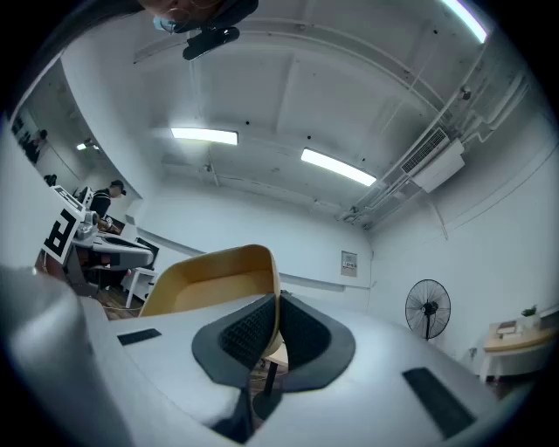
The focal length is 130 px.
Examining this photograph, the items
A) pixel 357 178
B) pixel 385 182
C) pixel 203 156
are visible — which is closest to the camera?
pixel 357 178

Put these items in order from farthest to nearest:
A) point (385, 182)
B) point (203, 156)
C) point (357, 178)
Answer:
point (203, 156) > point (385, 182) > point (357, 178)

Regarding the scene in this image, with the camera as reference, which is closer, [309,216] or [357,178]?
[357,178]

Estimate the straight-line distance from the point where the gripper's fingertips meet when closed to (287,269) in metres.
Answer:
2.44

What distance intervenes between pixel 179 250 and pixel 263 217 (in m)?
1.87

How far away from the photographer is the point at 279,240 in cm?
260.7

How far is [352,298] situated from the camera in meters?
2.40

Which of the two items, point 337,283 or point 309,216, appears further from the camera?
point 309,216

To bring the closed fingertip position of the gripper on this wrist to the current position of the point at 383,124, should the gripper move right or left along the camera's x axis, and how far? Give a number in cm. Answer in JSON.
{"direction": "right", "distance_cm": 157.8}

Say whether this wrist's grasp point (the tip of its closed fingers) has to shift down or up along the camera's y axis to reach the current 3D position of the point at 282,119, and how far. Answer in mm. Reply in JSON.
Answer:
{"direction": "up", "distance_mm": 1690}

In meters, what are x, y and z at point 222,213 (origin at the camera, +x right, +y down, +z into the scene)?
(-1.202, -0.233, 2.619)

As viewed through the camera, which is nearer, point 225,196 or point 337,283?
point 337,283

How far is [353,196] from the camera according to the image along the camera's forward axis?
2688 mm

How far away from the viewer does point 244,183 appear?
2.77 meters

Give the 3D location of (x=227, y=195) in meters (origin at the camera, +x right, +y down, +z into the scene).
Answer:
(-1.177, -0.649, 2.818)

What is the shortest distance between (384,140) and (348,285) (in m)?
2.82

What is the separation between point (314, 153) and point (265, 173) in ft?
4.46

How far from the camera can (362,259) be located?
109.26 inches

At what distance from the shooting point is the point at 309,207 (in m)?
3.05

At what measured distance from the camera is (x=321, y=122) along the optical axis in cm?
165.1

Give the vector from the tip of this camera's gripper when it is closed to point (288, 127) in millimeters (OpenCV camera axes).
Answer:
(158, -1622, 1729)

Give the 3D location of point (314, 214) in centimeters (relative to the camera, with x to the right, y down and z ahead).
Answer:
(84.4, -24.2, 303.8)

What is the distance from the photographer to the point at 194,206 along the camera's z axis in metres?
2.56

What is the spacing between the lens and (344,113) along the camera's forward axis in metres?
1.44

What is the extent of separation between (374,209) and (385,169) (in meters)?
1.03

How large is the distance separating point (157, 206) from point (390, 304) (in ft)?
17.74

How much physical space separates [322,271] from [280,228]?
1.25 metres
